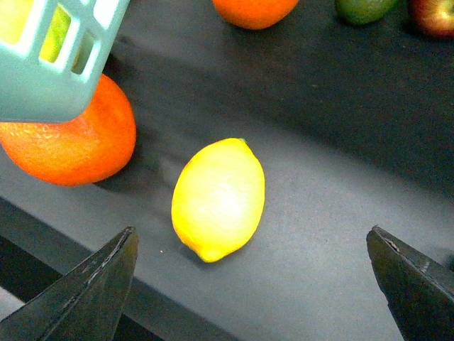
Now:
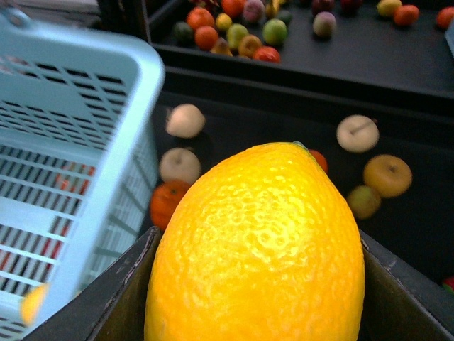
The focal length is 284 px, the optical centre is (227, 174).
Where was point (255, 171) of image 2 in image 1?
moved
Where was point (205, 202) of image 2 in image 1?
moved
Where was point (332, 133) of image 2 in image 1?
out of view
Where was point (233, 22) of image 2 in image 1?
out of view
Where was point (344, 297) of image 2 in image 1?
moved
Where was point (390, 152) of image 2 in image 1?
out of view
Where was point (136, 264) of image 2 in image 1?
on the gripper
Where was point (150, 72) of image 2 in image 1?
out of view
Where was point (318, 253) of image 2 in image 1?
moved
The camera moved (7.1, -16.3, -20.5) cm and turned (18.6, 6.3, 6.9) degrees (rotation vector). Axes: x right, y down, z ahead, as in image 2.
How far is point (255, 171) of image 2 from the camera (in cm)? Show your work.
In image 1: it moved, so can't triangulate
Depth ≈ 7.7 cm
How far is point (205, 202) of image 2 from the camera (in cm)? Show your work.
In image 1: it moved, so can't triangulate
Depth ≈ 7.5 cm
